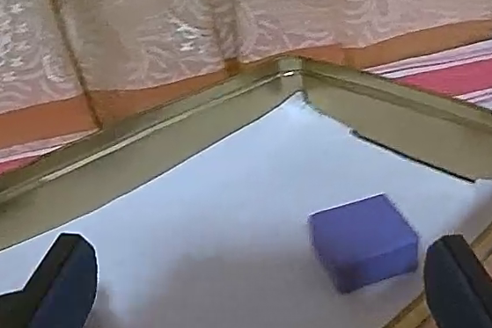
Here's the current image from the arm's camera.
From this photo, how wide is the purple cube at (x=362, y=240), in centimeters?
4.3
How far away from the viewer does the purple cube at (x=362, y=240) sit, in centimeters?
22.3
